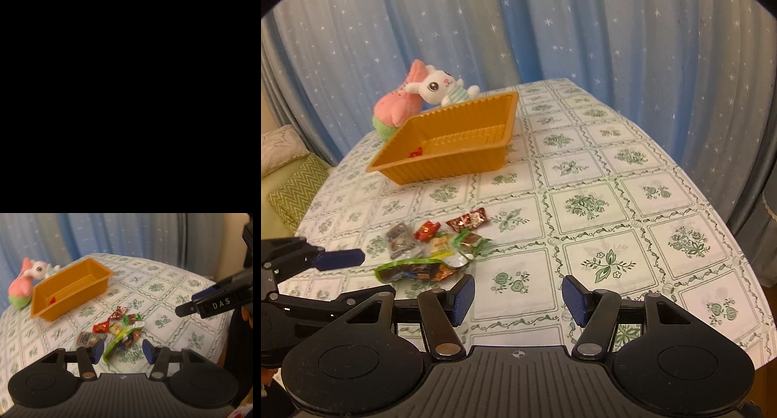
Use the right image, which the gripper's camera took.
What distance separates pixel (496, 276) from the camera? Around 24.7 centimetres.
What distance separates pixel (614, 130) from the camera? Around 40.6 centimetres.
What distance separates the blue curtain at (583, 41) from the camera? Around 64.3 centimetres.
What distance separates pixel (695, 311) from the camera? Around 16.8 centimetres.
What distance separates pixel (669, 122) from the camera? Around 72.5 centimetres.
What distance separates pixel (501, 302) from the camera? Around 22.5 centimetres.
